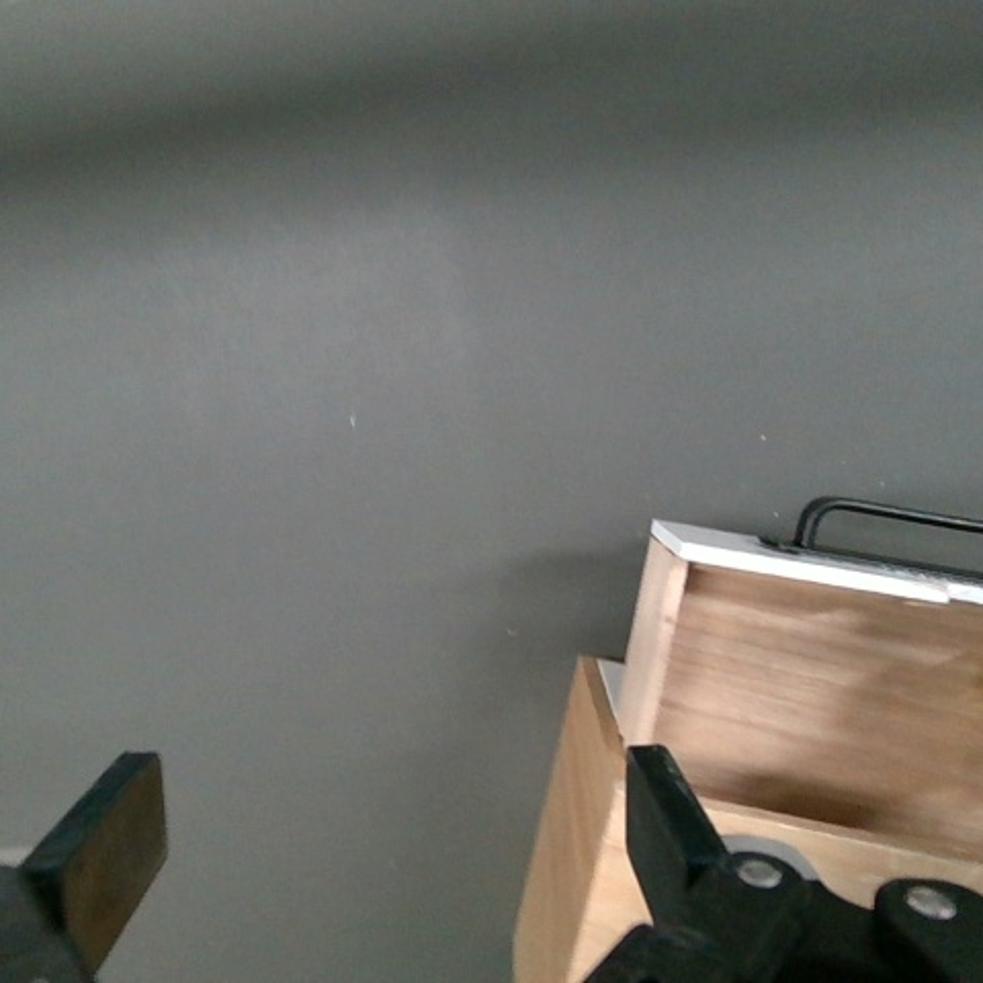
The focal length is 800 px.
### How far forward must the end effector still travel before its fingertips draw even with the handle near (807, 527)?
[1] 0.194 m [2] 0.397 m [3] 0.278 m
[3]

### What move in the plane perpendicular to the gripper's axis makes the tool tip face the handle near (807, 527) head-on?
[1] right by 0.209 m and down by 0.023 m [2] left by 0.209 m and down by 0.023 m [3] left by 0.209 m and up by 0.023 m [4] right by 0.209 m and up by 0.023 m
[4]

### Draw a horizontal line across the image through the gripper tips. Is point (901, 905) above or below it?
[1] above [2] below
[2]

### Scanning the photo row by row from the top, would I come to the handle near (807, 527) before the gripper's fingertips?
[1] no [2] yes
[2]

